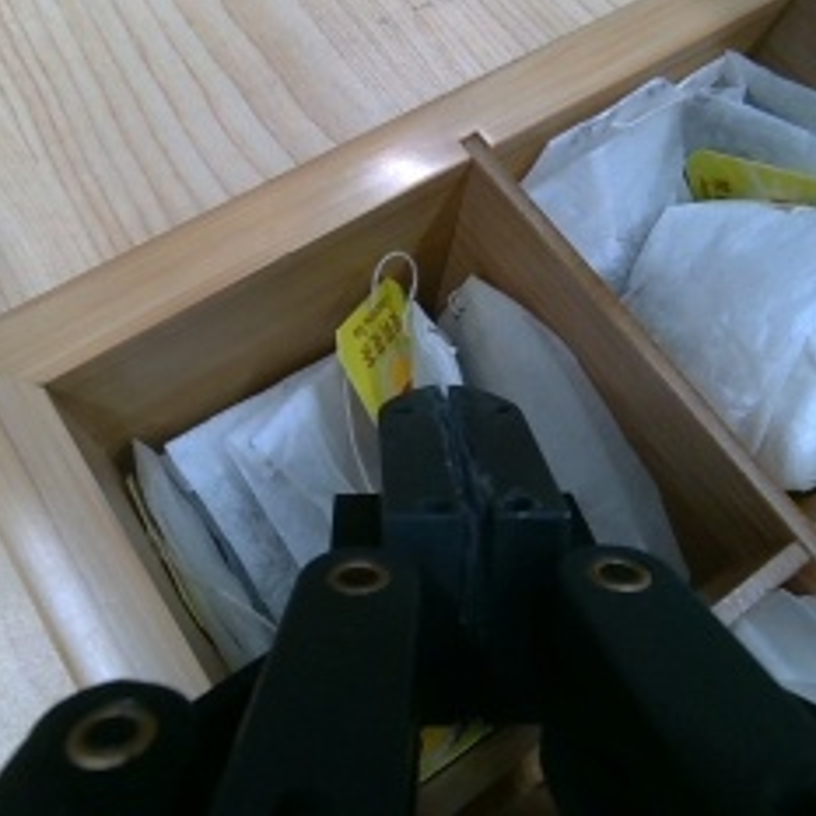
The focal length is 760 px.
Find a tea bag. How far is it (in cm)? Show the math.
Position in the image: (520, 358)
Edge pixels: (460, 291), (686, 572)
Size in the image = √((686 - 460)² + (572 - 291)²) = 361 px
Actual size ≈ 5.2 cm
Distance from the camera = focal length · actual size / size in the image = 760 · 5.2 / 361 = 10.9 cm
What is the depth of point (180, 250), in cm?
10.1
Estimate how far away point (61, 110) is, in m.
0.199
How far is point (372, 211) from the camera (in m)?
0.106
